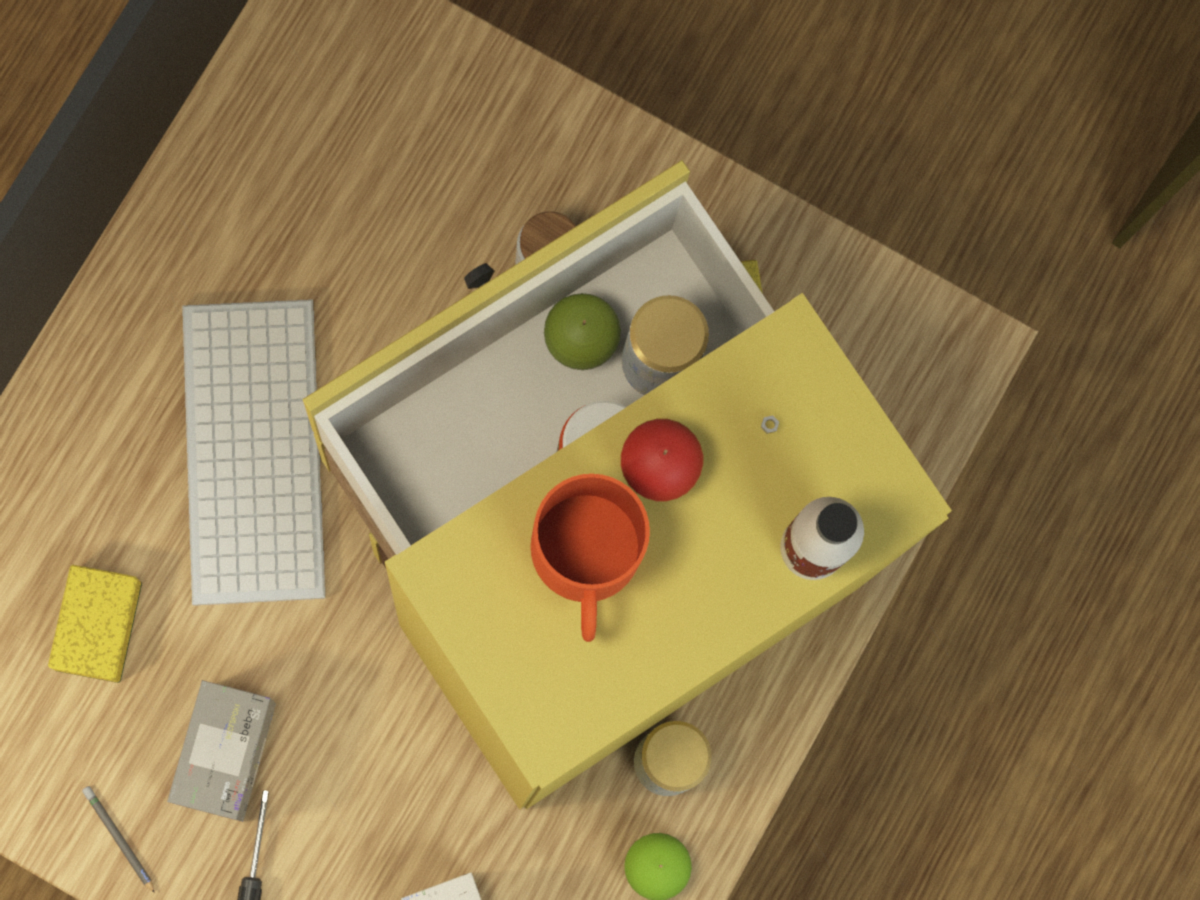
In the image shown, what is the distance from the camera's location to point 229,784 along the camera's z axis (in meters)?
2.439

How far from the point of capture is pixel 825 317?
2625mm

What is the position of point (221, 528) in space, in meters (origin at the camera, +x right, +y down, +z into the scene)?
(-0.373, 0.077, 2.539)

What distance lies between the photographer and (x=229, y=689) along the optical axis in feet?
8.051

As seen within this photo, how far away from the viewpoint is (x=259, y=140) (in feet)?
8.614

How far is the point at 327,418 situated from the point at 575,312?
0.238 meters

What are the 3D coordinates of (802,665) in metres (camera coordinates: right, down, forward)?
(0.201, 0.214, 2.563)

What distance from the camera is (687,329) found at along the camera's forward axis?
7.035 feet

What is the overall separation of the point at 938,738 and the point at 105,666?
1318 millimetres

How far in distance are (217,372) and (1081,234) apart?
1.442m

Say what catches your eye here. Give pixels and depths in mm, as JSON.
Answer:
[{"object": "can", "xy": [663, 341], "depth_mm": 2141}, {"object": "mug", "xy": [589, 541], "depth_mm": 2069}]

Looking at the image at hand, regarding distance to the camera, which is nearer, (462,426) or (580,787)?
(462,426)

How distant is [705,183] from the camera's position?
2643 millimetres

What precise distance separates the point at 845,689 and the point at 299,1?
4.136 ft

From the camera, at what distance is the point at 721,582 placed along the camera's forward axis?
6.800ft

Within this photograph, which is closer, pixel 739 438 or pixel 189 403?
pixel 739 438

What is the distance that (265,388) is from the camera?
256.5cm
